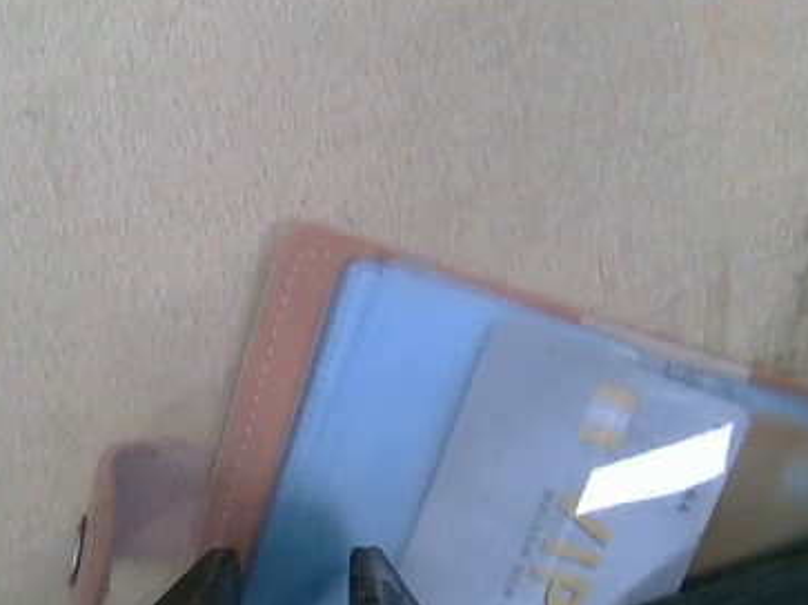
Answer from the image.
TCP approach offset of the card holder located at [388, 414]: 2.4 centimetres.
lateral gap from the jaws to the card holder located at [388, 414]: Right 1.7 centimetres.
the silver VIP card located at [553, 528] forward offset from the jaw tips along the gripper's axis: 1.5 centimetres.
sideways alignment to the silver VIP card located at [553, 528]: Right 4.9 centimetres.
